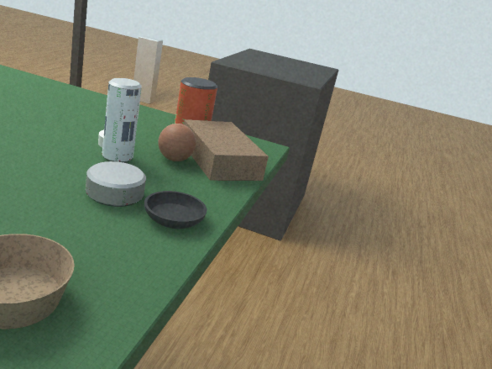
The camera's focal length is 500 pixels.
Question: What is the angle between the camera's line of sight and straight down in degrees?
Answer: 66

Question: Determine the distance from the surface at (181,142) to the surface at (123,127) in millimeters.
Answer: 102

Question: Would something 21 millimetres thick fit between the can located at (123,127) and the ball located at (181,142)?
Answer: yes

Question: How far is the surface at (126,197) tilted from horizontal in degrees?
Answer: 90

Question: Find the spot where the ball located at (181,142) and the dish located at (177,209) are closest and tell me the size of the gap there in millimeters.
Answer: 133

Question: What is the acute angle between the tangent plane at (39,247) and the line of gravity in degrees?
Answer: 17

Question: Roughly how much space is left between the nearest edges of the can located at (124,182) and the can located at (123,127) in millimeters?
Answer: 67

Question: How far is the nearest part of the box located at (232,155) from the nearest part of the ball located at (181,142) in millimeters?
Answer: 5

